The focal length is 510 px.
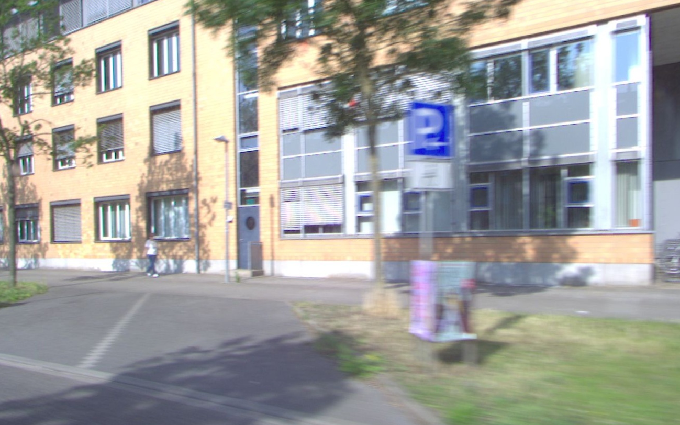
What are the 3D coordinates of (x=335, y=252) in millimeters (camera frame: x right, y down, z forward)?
(-149, 1285, 17211)

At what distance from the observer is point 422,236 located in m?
15.6

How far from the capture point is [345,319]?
8918mm

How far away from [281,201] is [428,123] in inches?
514

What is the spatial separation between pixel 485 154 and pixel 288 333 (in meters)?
8.97

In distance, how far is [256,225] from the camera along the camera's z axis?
22.1 m

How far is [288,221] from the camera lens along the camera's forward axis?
60.1 ft

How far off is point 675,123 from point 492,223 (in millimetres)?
7250

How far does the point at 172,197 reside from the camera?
22022 millimetres

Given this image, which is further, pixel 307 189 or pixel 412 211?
pixel 307 189

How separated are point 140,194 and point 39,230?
29.4 ft

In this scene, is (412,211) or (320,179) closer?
(412,211)

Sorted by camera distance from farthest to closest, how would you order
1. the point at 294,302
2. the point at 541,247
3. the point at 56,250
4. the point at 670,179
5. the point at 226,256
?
the point at 56,250 → the point at 226,256 → the point at 670,179 → the point at 541,247 → the point at 294,302

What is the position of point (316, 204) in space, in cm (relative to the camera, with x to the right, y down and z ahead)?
(-81, -26, 1774)

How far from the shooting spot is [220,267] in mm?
19963

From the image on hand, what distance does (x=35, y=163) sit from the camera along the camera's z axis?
1092 inches

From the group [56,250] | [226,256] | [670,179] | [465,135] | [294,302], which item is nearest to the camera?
[294,302]

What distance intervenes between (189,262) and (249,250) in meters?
3.99

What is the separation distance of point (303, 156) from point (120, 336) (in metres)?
10.7

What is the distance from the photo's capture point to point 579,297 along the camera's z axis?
453 inches

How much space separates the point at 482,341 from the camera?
7.33 meters

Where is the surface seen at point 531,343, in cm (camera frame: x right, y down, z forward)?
(274, 179, 728)

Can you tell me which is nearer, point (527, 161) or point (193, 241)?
point (527, 161)
